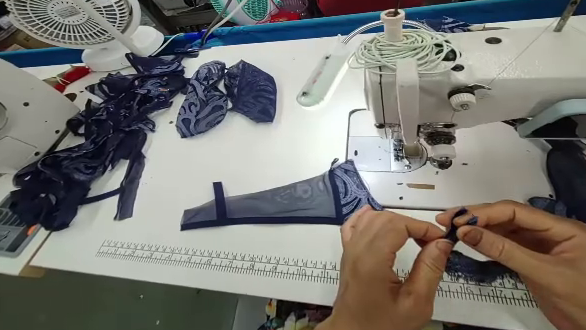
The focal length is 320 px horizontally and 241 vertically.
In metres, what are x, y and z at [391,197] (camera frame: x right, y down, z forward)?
(0.114, 0.046, 0.387)

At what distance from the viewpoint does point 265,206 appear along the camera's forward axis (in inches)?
16.50

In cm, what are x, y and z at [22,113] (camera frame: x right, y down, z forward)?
(-43.1, -10.8, 50.9)

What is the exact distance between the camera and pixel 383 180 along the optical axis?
15.72 inches

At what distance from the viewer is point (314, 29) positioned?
0.659 meters

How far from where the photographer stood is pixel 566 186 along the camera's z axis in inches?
13.50

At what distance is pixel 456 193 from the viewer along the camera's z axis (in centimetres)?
36.9

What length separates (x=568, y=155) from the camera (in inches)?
13.90

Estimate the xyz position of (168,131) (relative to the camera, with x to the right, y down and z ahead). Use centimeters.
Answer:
(-20.7, -7.4, 53.4)

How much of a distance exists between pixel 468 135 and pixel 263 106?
30.0 centimetres

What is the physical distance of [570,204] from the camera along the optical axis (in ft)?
1.087

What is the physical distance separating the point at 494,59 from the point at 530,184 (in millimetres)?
233

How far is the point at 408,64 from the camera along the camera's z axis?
0.176 meters

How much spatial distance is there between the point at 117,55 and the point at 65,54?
334 millimetres

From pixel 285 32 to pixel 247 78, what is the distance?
27.2 cm

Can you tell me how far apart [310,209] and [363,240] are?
13.8cm

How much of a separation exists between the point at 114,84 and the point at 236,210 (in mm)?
397

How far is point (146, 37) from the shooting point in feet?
2.228
